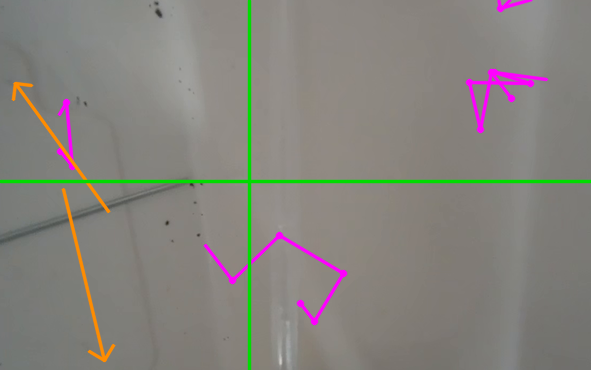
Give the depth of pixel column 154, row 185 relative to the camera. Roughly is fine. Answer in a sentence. I'd say 5 in.
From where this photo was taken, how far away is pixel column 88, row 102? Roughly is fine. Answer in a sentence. I'd say 5 in.
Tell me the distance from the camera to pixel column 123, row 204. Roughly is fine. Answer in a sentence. That's 5 in.
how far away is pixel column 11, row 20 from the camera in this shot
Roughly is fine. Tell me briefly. 4 in, roughly.
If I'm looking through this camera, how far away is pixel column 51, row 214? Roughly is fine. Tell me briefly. Close to 5 in.
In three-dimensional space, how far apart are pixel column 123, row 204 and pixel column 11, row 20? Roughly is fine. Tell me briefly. Looks like 2 in.
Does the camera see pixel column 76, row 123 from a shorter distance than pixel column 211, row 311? Yes.
